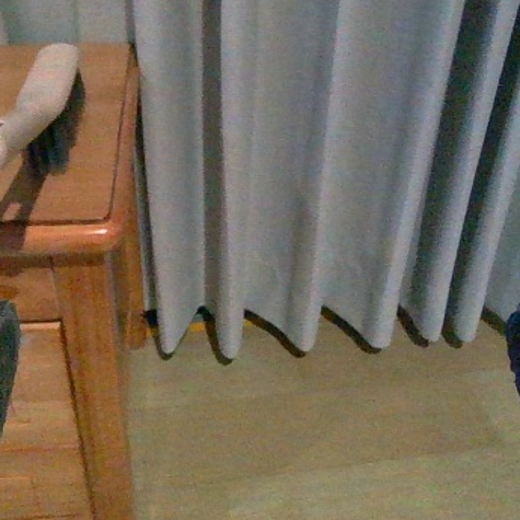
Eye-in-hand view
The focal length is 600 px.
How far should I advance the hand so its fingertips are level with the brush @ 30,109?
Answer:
302 mm
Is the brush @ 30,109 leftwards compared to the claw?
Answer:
Yes
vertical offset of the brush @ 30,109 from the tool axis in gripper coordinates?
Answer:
86 mm down
